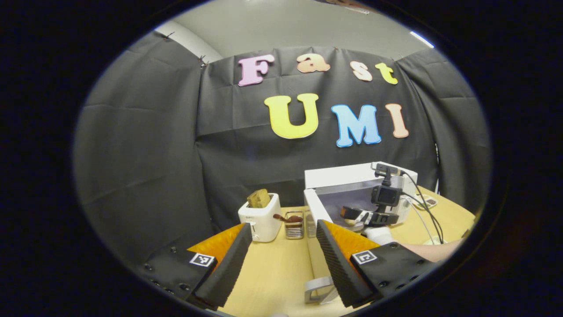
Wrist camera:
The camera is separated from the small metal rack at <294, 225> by fifty-two centimetres.
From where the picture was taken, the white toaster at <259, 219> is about forty-eight centimetres away.
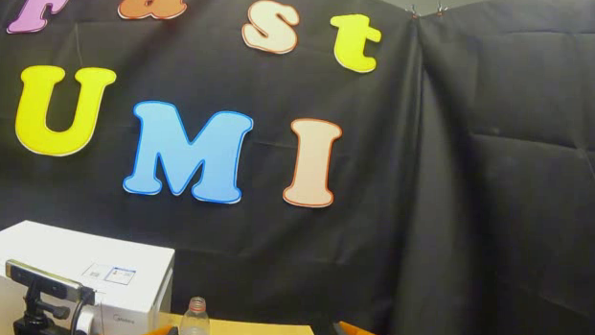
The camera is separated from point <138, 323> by thirty-six centimetres.
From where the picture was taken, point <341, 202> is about ninety-eight centimetres away.
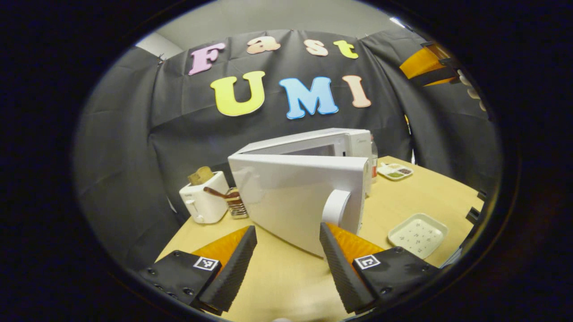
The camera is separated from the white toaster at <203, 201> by forty-six centimetres.
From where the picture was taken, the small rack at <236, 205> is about fifty-two centimetres away.
